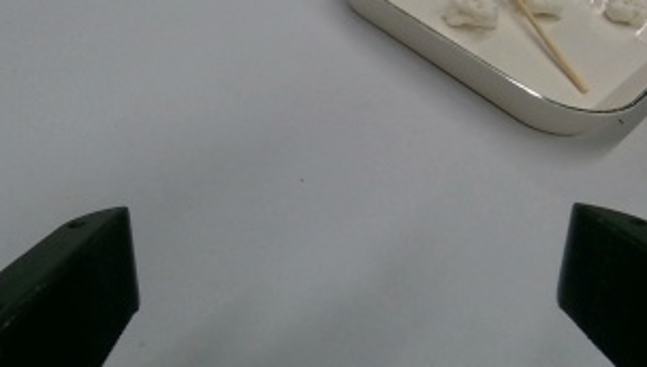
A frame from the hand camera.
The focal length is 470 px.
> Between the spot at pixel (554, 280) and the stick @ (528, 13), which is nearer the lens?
the spot at pixel (554, 280)
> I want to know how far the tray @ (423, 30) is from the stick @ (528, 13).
7.4 cm
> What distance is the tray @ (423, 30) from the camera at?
20.0 cm
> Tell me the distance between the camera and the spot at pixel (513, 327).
13.8 cm
